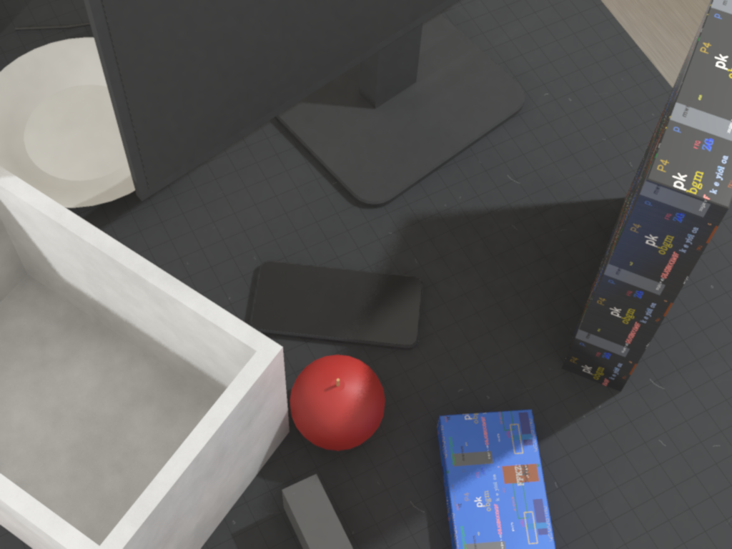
the plate located at (x=62, y=125) vs the box located at (x=663, y=212) nearer: the box
depth of the point at (x=116, y=272): 86.4 cm
nearer item, the point at (x=224, y=349) vs the point at (x=99, y=327): the point at (x=224, y=349)
